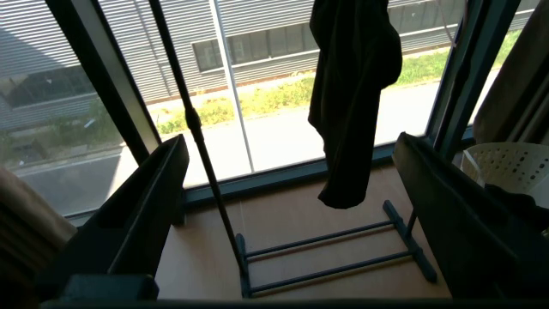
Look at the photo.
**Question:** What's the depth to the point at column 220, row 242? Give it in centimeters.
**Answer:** The camera is 140.0 cm from the point at column 220, row 242.

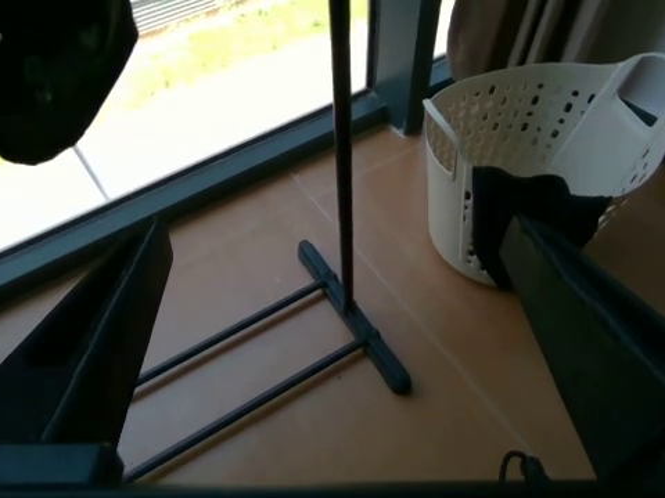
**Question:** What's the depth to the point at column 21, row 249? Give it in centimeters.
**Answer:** The camera is 101.2 cm from the point at column 21, row 249.

